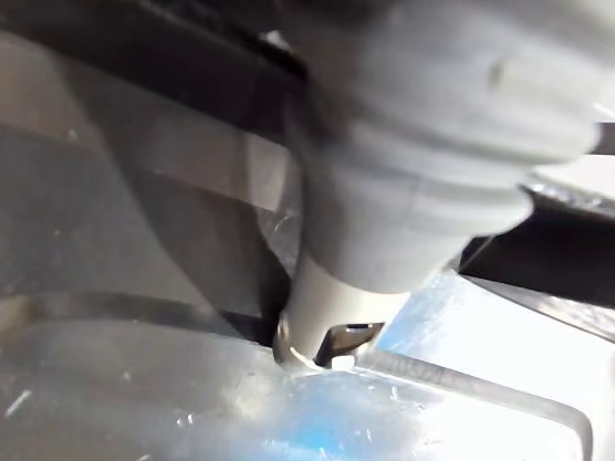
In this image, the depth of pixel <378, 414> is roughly 0.13 m.
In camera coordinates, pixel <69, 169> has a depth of 0.11 m.
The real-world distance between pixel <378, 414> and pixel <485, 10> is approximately 0.13 m.
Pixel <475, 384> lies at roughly 0.14 m from the camera.
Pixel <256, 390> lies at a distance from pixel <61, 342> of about 0.07 m.
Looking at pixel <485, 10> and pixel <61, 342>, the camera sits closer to pixel <485, 10>.
